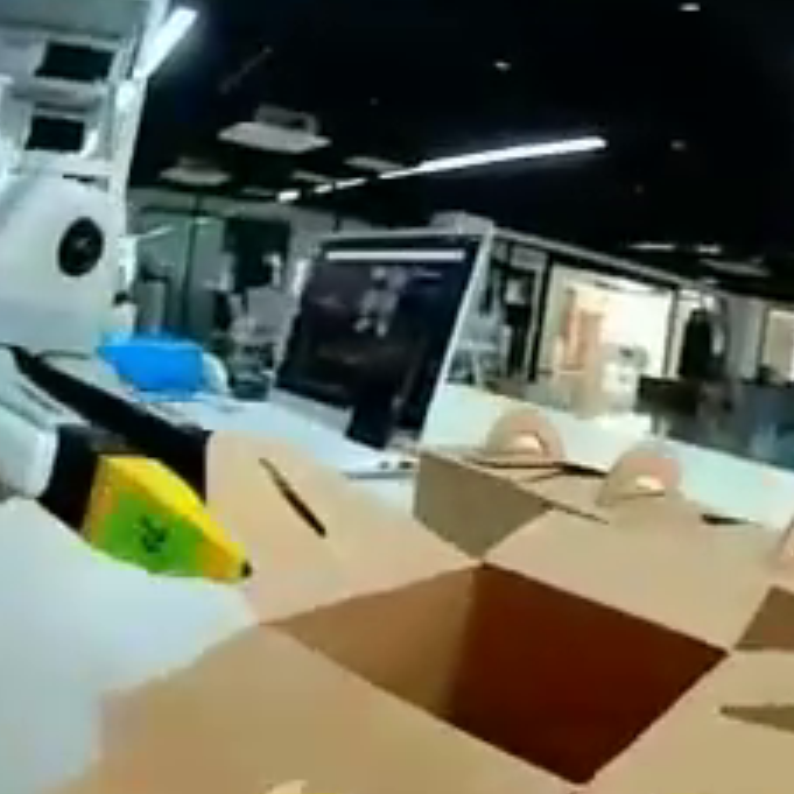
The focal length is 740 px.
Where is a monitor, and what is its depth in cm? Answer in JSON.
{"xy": [386, 292], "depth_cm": 83.3}
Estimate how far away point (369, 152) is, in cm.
516.0
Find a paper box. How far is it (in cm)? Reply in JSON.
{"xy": [501, 701], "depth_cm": 26.0}
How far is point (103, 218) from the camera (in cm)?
23.7
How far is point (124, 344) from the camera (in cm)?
100.6
